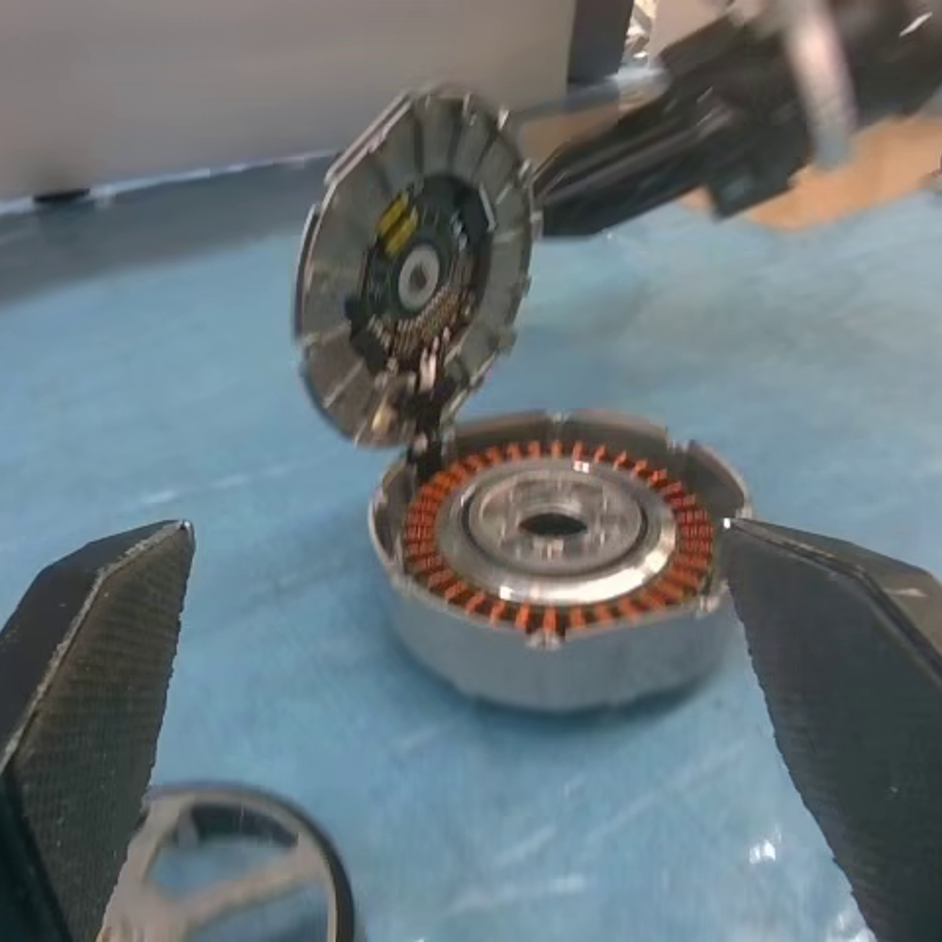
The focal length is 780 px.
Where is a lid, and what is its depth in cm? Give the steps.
Location: (420, 230)
Opposite edges: (378, 443), (451, 90)
Span in pixels = sqrt((451 - 378)^2 + (443 - 90)^2) = 360 px
Actual span: about 9.1 cm
Depth = focal length * actual span / span in pixels = 780 * 9.1 / 360 = 19.7 cm
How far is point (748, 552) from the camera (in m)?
0.097
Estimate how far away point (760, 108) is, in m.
0.258
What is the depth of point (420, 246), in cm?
20.5
